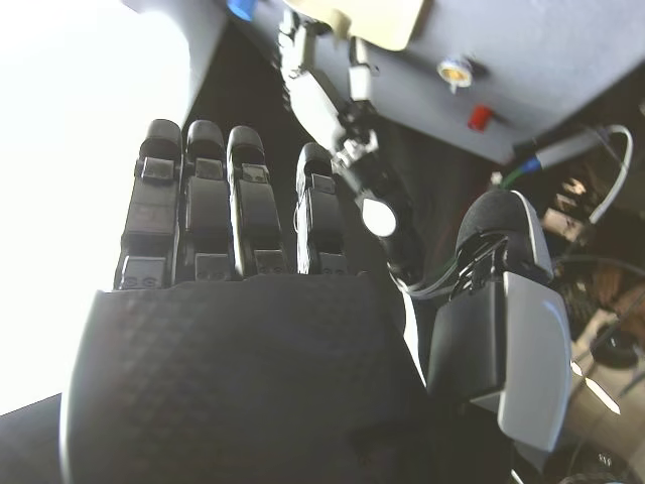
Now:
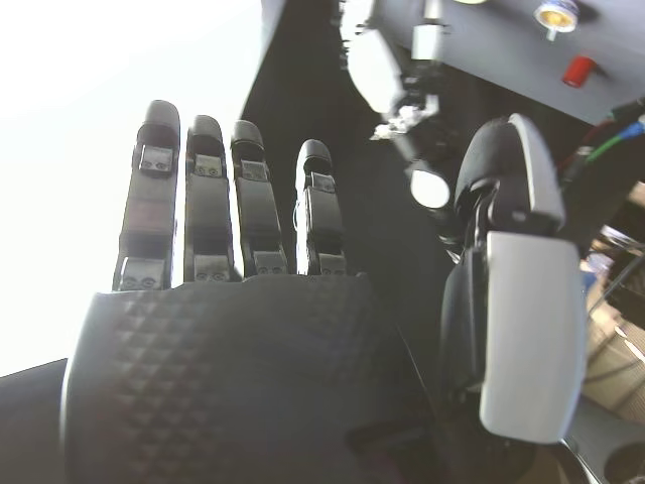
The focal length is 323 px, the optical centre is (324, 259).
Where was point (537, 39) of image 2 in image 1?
[444, 90]
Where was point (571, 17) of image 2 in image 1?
[467, 74]
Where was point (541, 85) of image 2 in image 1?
[452, 128]
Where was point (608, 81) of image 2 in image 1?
[504, 126]
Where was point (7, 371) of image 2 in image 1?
out of view
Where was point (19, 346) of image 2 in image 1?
out of view
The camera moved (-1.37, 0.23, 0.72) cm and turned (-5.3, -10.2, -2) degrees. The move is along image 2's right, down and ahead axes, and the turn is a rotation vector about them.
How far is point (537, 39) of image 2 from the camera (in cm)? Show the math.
In image 1: (444, 90)
Lens distortion: too large to triangulate
Depth ≈ 42.8 cm
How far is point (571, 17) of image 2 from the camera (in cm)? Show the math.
In image 1: (467, 74)
Lens distortion: too large to triangulate
Depth ≈ 31.5 cm
